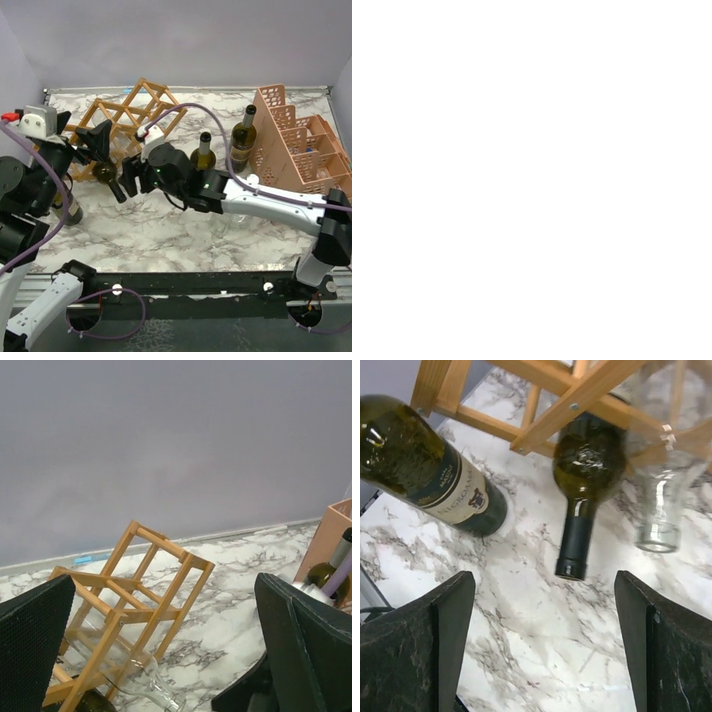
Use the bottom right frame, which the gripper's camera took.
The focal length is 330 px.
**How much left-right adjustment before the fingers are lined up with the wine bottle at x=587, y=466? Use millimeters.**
34 mm right

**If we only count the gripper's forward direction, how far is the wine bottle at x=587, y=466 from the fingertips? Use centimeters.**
16.3 cm

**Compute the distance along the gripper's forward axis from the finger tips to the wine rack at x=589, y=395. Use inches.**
6.2 in

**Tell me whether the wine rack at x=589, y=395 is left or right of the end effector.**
right

